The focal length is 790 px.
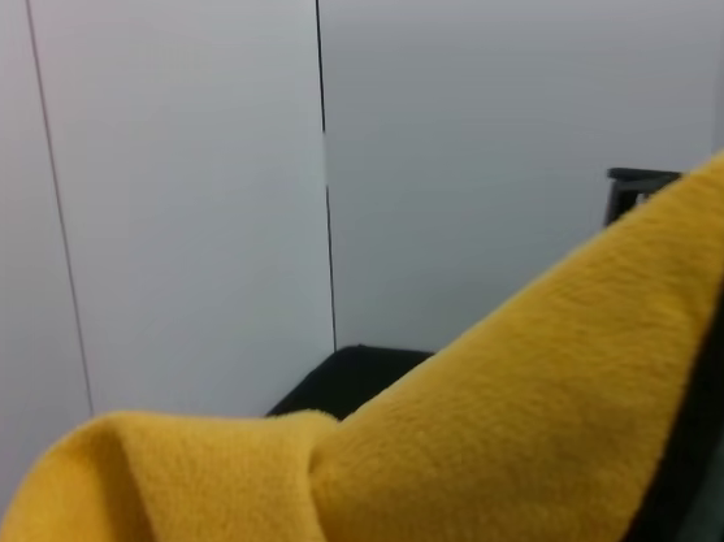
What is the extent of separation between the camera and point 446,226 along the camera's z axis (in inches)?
31.08

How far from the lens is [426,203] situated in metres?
0.788

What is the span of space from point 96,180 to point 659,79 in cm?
48.6

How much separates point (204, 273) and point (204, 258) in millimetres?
12

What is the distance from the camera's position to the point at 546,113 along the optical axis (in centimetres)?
73.6

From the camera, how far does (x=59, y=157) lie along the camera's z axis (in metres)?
0.487

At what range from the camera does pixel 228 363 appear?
0.667 m

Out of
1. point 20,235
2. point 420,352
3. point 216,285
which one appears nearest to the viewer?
point 20,235

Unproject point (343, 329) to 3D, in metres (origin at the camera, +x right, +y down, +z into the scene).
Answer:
(-0.020, 0.063, 0.849)

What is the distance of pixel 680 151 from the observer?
71.8 centimetres

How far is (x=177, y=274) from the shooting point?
0.597 m

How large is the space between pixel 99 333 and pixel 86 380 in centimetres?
3.1

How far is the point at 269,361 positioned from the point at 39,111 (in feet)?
1.085

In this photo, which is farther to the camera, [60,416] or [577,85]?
[577,85]

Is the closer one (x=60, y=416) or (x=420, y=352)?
(x=60, y=416)

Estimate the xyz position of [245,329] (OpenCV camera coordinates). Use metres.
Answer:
(-0.102, 0.051, 0.687)

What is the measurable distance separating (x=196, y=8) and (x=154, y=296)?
0.711 feet

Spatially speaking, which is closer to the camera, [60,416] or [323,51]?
[60,416]

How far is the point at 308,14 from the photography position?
74.9cm

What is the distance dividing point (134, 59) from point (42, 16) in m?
0.080

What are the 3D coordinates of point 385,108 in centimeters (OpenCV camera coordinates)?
(2.3, -15.7, 77.1)

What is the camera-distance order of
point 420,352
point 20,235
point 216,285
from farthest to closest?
point 420,352 > point 216,285 > point 20,235

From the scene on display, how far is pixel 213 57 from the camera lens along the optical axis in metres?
0.621
